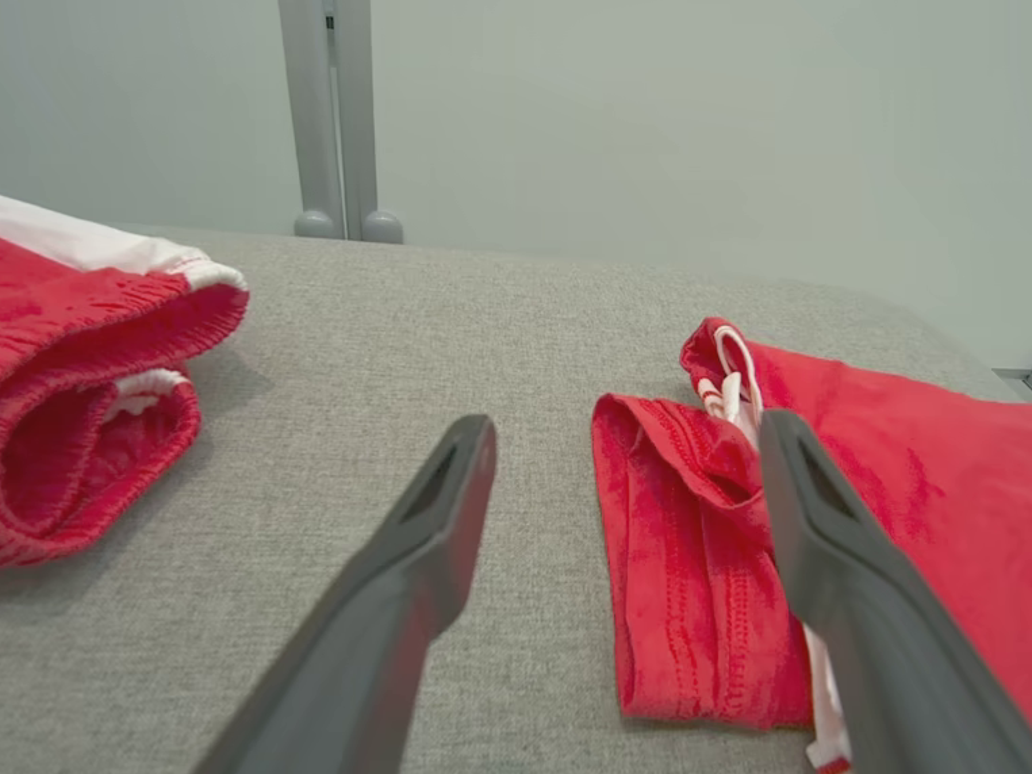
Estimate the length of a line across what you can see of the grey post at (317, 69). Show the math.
Real size ≈ 6.6 cm
Opposite edges: (286, 72), (372, 65)
Size in the image = √((372 − 286)² + (72 − 65)²) = 86 px
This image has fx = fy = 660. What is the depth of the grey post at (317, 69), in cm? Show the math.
Depth = focal length × real size / size in the image = 660 × 6.6 / 86 = 50.7 cm
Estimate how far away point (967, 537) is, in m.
0.214
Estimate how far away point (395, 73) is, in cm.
52.5
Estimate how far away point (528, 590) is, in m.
0.194
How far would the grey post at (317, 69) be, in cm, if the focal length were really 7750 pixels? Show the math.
Depth = focal length × real size / size in the image = 7750 × 6.6 / 86 = 594.8 cm
